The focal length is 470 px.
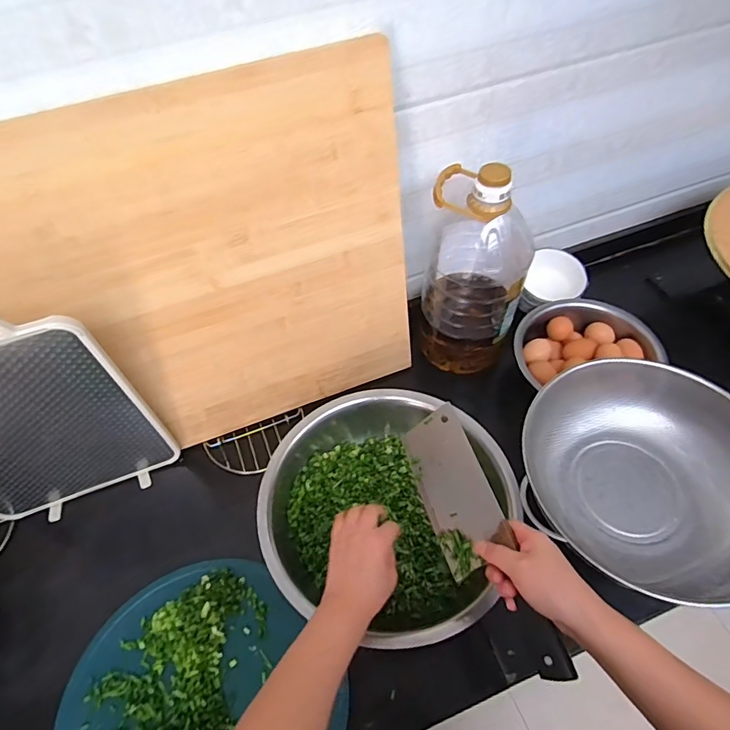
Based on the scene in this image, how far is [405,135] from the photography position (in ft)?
2.138

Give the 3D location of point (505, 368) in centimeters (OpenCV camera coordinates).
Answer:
(25.8, 0.7, 88.2)

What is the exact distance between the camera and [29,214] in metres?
0.499

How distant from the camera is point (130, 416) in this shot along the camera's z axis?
0.659 meters

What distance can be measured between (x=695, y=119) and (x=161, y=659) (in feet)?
4.036

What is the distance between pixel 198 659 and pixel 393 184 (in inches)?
26.39

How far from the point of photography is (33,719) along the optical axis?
66.3 centimetres

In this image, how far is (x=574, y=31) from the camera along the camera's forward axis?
65.2 centimetres

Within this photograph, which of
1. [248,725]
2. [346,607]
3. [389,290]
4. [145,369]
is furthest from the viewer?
[389,290]

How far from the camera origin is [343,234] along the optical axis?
654 mm

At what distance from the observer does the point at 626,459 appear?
689mm

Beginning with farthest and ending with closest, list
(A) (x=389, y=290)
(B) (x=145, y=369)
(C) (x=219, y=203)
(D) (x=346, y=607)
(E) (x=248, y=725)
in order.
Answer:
1. (A) (x=389, y=290)
2. (B) (x=145, y=369)
3. (C) (x=219, y=203)
4. (D) (x=346, y=607)
5. (E) (x=248, y=725)

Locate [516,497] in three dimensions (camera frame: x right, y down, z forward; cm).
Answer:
(19.9, 17.6, 62.9)

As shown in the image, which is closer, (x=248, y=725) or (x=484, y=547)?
(x=248, y=725)

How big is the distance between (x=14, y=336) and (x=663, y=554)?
783 millimetres

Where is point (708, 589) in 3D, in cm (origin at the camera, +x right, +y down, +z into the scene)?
(39.0, 25.6, 54.5)

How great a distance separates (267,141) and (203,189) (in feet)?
0.304

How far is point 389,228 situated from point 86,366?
0.435 m

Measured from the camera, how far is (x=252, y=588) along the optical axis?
64.9 centimetres

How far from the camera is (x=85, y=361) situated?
55.3cm

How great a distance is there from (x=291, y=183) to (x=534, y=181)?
0.442 metres

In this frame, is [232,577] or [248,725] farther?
[232,577]
